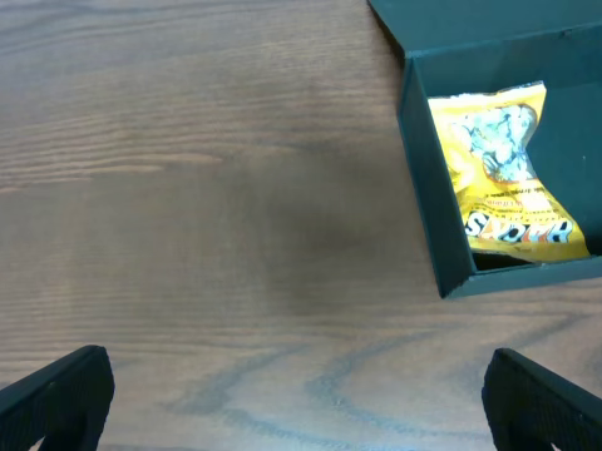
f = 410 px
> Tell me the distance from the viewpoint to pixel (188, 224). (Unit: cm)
37.7
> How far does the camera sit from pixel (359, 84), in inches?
16.1
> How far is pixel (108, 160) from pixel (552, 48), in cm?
42.2
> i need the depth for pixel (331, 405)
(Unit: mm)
313
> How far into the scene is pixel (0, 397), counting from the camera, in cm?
6.6
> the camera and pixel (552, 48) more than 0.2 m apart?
Yes
